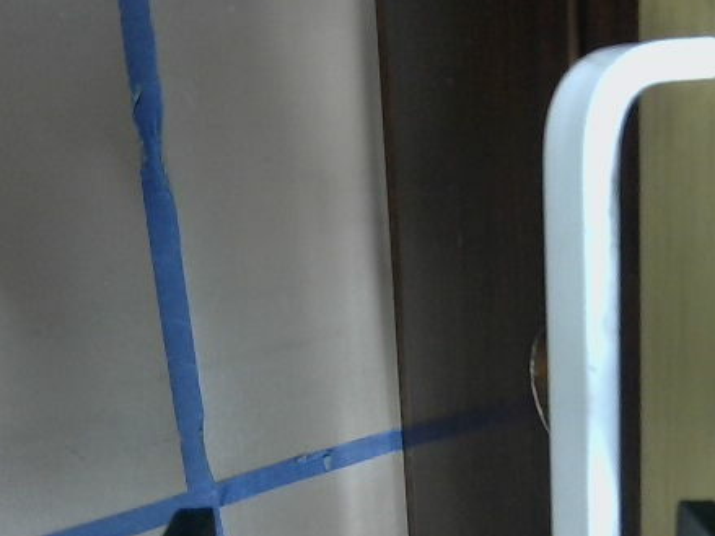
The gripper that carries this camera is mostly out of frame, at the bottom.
1. how far r the fingers from the silver handle seen at [585, 346]
Report lengths in millimeters.
51
